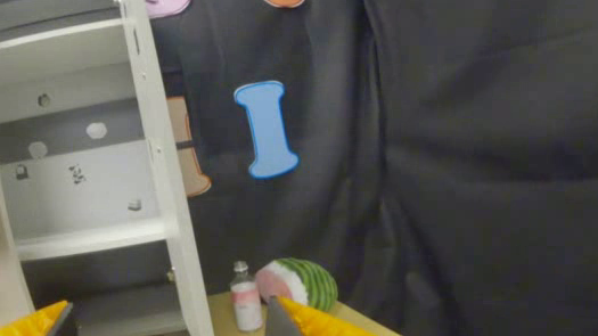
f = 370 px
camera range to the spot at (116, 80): 81.5 centimeters
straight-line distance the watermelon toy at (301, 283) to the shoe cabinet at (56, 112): 77.3 centimeters
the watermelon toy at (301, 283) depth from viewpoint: 81.9 centimeters
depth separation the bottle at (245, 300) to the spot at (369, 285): 53.5 centimeters
